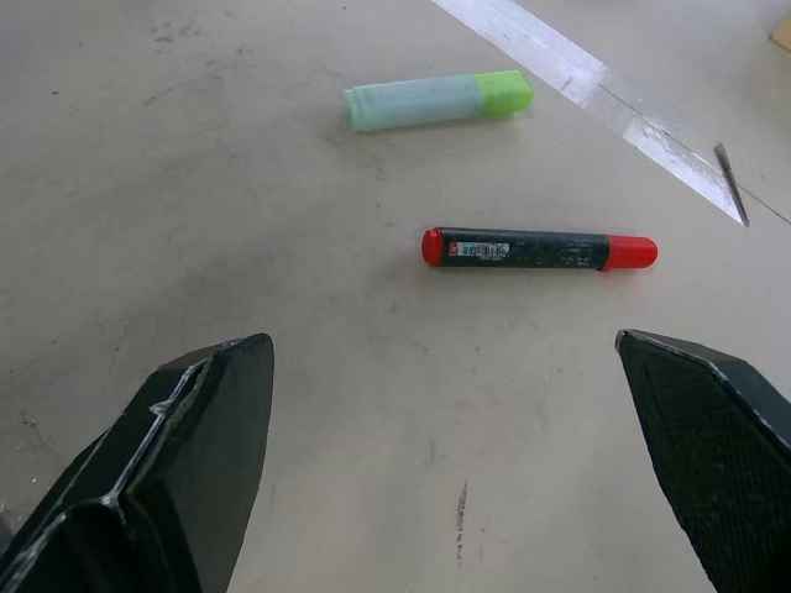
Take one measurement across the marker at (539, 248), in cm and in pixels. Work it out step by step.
Real span ≈ 1.5 cm
Opposite edges: (539, 268), (540, 232)
Span in the image = √((540 - 539)² + (268 - 232)²) = 36 px
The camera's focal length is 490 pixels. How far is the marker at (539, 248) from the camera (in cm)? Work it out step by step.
Distance = focal length · real span / span in the image = 490 · 1.5 / 36 = 20.4 cm
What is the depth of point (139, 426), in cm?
6.2
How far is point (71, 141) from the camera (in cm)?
19.4
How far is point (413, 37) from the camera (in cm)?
25.9
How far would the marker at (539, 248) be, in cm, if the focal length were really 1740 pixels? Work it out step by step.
Distance = focal length · real span / span in the image = 1740 · 1.5 / 36 = 72.5 cm
